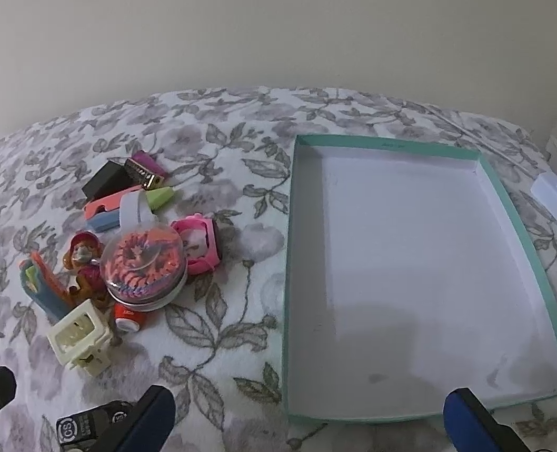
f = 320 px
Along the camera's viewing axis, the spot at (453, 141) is 40.8 cm out.
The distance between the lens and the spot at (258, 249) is 28.7 cm.
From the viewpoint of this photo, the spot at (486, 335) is 21.0 cm away.
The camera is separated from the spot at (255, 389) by 20.1 cm.
